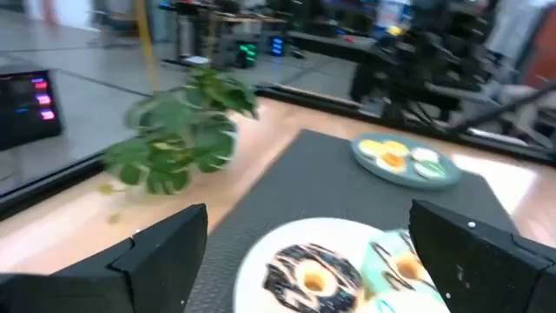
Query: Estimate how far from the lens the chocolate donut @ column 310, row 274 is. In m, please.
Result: About 0.231 metres
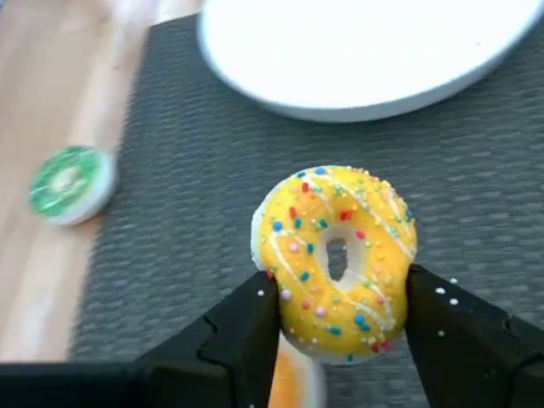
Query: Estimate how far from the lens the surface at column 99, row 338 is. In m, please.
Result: About 0.192 metres
